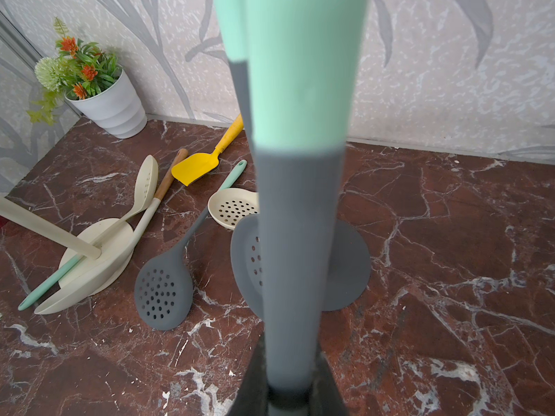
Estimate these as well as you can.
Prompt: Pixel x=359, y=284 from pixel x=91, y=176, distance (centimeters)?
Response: Approximately 61.0 cm.

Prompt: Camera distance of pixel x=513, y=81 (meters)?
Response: Approximately 0.335 m.

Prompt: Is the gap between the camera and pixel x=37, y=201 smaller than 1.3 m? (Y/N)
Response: Y.

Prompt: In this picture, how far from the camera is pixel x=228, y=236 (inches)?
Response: Approximately 16.3 in.

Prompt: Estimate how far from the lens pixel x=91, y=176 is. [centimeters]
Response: Approximately 55.1 cm.

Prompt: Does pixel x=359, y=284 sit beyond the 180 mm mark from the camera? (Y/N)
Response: Y.

